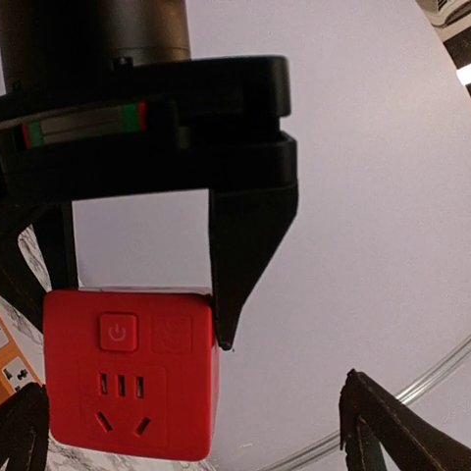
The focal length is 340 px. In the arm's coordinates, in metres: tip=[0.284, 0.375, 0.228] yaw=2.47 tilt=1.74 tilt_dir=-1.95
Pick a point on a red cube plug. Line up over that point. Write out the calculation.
Red cube plug: at (131, 357)
Going straight down, the gripper lands at: (138, 428)
Error right in the picture ≈ -0.019 m
Error up in the picture ≈ 0.010 m
Picture right, in the arm's axes = (cos(yaw), sin(yaw)) = (cos(2.47), sin(2.47)) = (-0.783, 0.622)
Picture up, in the arm's axes = (-sin(yaw), cos(yaw)) = (-0.622, -0.783)
Move = error right * picture right + error up * picture up = -0.019 * (-0.783, 0.622) + 0.010 * (-0.622, -0.783) = (0.009, -0.020) m
New position = tip + move = (0.284, 0.375) + (0.009, -0.020) = (0.293, 0.355) m
Length of the move = sqrt(0.009^2 + (-0.020)^2) = 0.022 m
Already lined up (within 0.02 m)? 0.022 >= 0.02, so no
